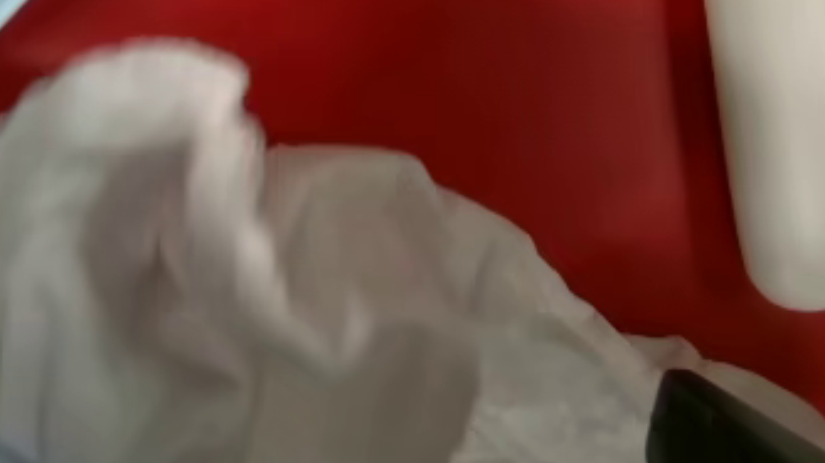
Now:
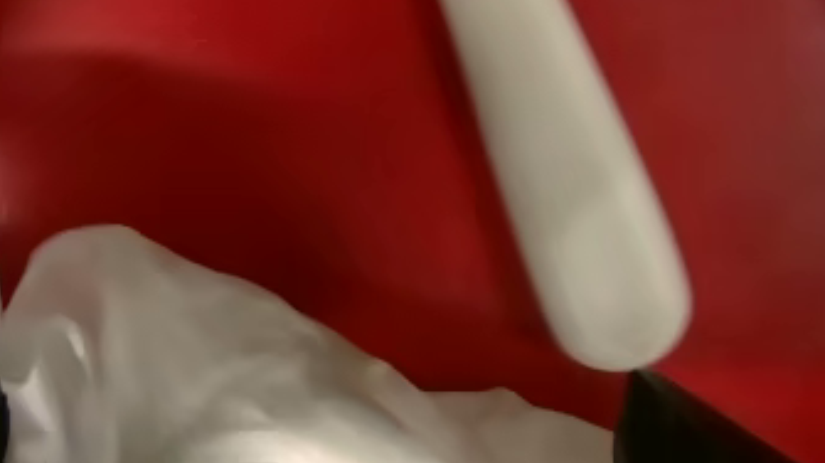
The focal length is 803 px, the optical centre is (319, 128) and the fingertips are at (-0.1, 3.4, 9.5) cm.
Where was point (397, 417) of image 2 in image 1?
[595, 350]
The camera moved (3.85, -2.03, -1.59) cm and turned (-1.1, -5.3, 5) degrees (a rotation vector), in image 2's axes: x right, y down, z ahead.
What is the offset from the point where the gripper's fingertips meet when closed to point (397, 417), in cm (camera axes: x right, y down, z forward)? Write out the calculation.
Match in image 1: (595, 350)
Lens distortion: small
With the camera's turn undone = (595, 350) rotated by (1.1, 5.3, -5) degrees = (698, 313)
Disparity in x = 698 - 397 = 301 px
Pixels from centre = 698 - 319 = 379 px
Depth = (focal length · move right - pixels from centre · move ahead) / disparity = (803 · 3.85 - 379 · (-1.59)) / 301 = (3091.55 - (-602.61)) / 301 = 3694.16 / 301 = 12.3 cm
Right of the camera = (x - centre x) · depth / focal length = (397 - 319) · 12.3 / 803 = 1.2 cm
Down from the camera = (y - centre y) · depth / focal length = (417 - 128) · 12.3 / 803 = 4.4 cm
Offset = (right, down, depth) - fingertips = (1.2, 4.4, 12.3) - (-0.1, 3.4, 9.5) = (1.3, 1.0, 2.8) cm
Between the fingers? no
